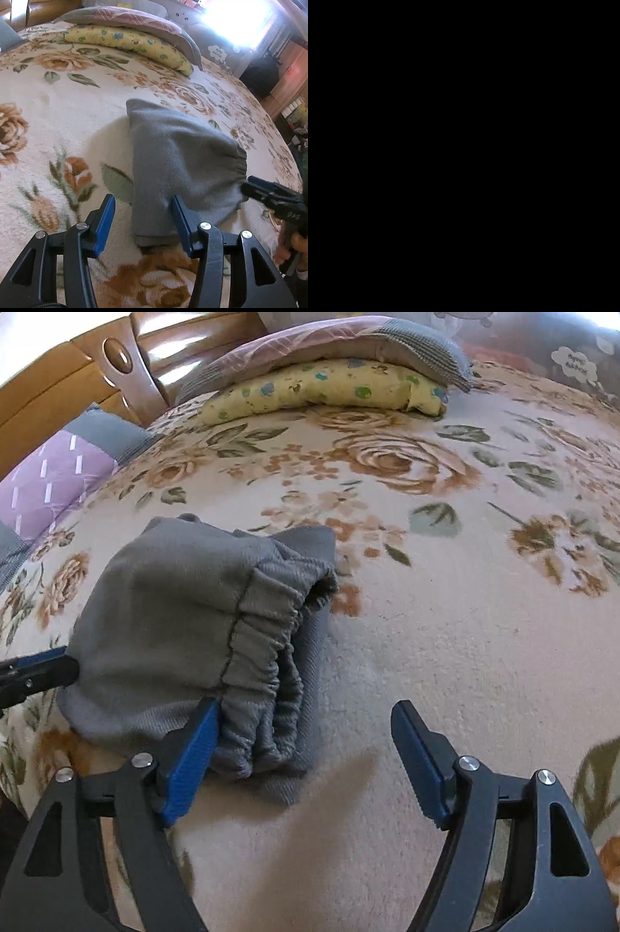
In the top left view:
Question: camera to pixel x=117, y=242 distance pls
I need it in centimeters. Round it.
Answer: 11cm

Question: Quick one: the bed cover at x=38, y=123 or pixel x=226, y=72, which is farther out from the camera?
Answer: Pixel x=226, y=72

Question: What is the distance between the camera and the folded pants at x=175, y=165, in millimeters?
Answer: 133mm

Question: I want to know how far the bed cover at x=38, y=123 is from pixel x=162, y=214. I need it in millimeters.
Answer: 191mm

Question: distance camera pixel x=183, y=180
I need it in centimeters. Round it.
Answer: 13cm

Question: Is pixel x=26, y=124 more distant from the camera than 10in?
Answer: No

